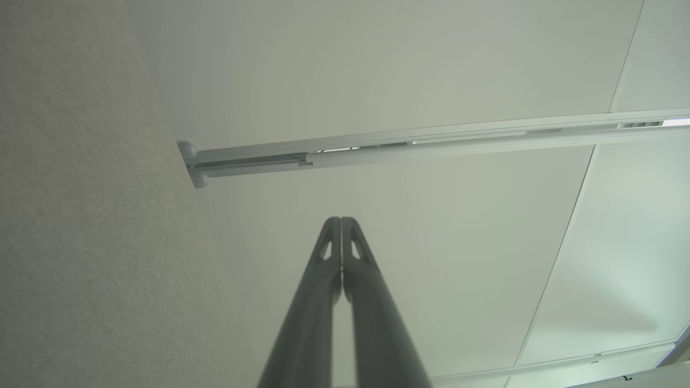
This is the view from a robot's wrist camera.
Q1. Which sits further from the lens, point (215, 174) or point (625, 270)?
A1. In this photo, of point (625, 270) and point (215, 174), the more distant one is point (625, 270).

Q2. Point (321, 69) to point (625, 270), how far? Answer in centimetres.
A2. Measured in 3D, the distance from point (321, 69) to point (625, 270) is 120.7 centimetres.

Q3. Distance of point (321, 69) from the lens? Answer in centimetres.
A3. Point (321, 69) is at a depth of 54.0 centimetres.

